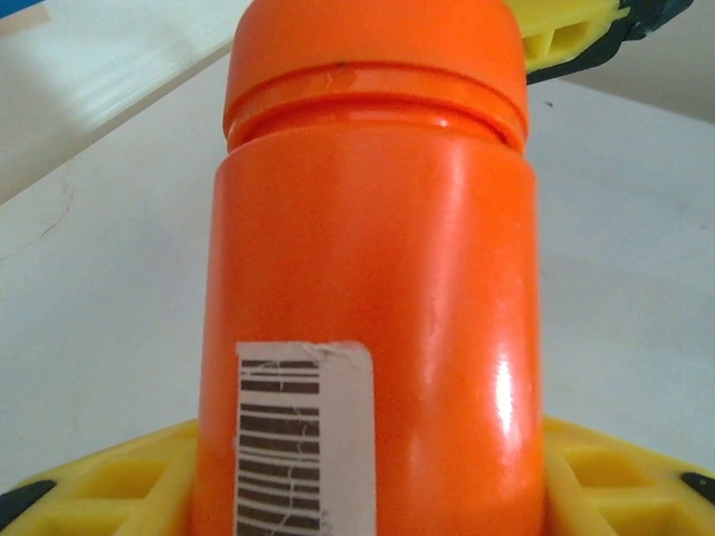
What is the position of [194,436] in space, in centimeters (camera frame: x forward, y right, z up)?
(7.4, -2.8, -2.9)

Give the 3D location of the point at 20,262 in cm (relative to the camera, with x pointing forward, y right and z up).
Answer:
(37.9, -29.5, 0.4)

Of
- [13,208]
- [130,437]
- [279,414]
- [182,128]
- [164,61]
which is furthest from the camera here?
[164,61]

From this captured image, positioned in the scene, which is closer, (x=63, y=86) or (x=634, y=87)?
(x=63, y=86)

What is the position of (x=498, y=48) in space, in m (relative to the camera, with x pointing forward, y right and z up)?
(0.061, 0.020, 0.031)

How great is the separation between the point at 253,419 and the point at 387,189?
33 mm

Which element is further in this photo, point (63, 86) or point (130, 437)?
point (63, 86)

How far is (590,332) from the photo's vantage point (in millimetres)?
343

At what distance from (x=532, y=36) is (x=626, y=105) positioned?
51.1 centimetres

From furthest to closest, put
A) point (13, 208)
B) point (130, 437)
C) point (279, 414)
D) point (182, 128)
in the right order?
point (182, 128), point (13, 208), point (130, 437), point (279, 414)

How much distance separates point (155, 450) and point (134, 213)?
39.8 centimetres

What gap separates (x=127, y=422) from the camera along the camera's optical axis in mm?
300

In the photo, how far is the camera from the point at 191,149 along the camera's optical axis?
0.472 metres

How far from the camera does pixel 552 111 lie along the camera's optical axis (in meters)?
0.516

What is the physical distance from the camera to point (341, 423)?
2.01 inches

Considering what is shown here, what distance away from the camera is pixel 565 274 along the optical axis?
0.376m

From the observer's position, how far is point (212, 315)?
6.3 cm

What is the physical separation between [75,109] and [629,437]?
587 mm

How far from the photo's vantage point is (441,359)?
53 millimetres

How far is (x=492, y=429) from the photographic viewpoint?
5.4 centimetres

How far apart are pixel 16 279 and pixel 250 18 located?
0.412 m

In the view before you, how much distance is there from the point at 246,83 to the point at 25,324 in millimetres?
382

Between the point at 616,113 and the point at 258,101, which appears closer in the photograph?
the point at 258,101
